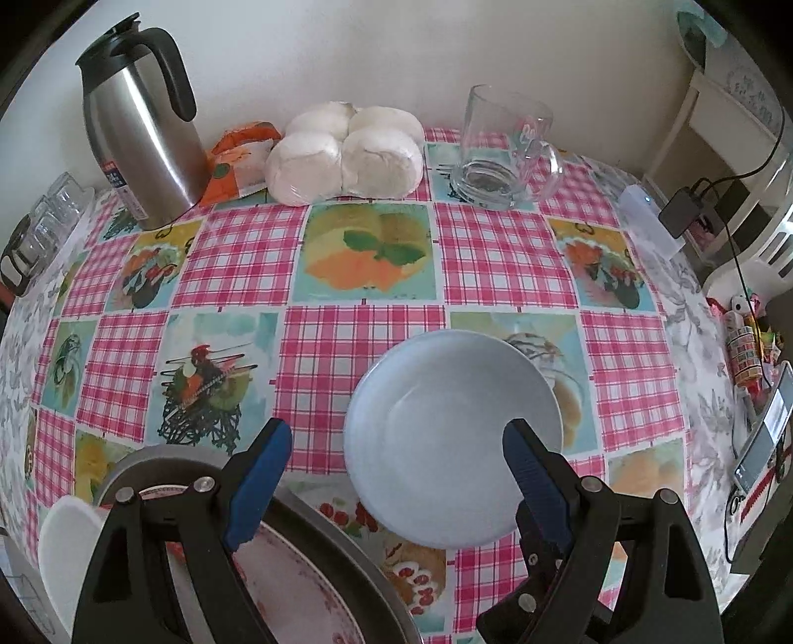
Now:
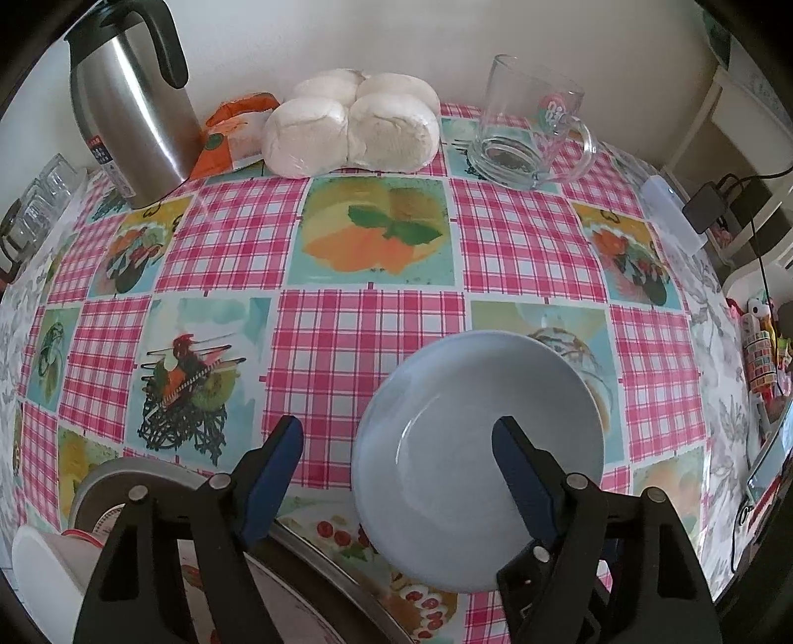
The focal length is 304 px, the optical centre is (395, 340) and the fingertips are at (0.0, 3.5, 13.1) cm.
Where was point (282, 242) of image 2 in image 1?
[286, 264]
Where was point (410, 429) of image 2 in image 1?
[396, 418]
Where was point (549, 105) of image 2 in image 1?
[524, 127]
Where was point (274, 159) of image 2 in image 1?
[276, 189]
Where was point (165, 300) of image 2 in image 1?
[182, 315]
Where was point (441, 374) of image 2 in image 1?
[415, 370]
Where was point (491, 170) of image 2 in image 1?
[471, 193]
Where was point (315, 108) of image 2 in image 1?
[312, 143]
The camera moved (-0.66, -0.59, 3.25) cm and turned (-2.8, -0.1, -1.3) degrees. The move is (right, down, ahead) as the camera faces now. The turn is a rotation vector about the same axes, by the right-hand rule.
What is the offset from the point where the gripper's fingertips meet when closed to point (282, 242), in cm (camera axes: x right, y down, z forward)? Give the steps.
Match in image 1: (286, 264)
Lens distortion: small
Without the rotation = (286, 264) rotated by (2.8, 0.1, 1.3) degrees = (287, 246)
Disparity in x = 287 - 282 = 5 px, too small to triangulate
Depth by eye ≈ 20.9 cm
Right of the camera ≈ -8.5 cm
Down from the camera ≈ -7.4 cm
Offset = (right, down, depth) - fingertips = (-8.5, -7.4, 20.9) - (0.0, 3.5, 13.1) = (-8.5, -10.9, 7.8) cm
Between the fingers? no
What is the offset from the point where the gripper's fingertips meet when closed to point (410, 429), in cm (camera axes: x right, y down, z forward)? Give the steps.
Match in image 1: (396, 418)
Lens distortion: small
Without the rotation = (396, 418) rotated by (2.8, 0.1, 1.3) degrees = (395, 402)
Disparity in y = 402 - 429 = -27 px
Pixels from centre = 402 - 340 = 62 px
Depth = (focal length * move down - pixels from centre * move ahead) / disparity = (304 * (-0.59) - 62 * 3.25) / (-27) = (-179.36 - 201.5) / (-27) = -380.86 / (-27) = 14.1 cm
Right of the camera ≈ 0.7 cm
Down from the camera ≈ 4.3 cm
Offset = (right, down, depth) - fingertips = (0.7, 4.3, 14.1) - (0.0, 3.5, 13.1) = (0.7, 0.8, 1.0) cm
Between the fingers? maybe
